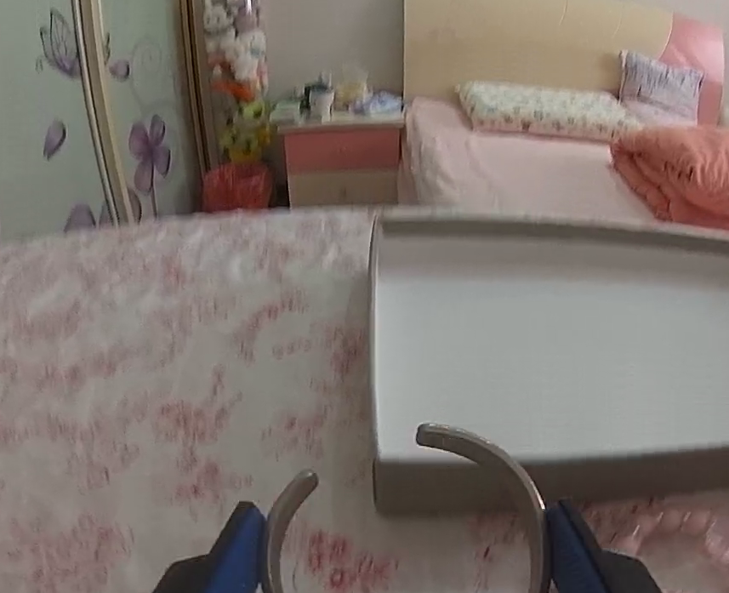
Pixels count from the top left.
pixel x=515, y=453 range from camera (meters): 0.2
estimated depth of pixel x=560, y=529 (meters): 0.1
farther of pixel x=692, y=502 and pixel x=671, y=83: pixel x=671, y=83
farther one between pixel x=439, y=167 and pixel x=720, y=25: pixel x=720, y=25
viewer distance to pixel x=329, y=127 (meters): 1.9
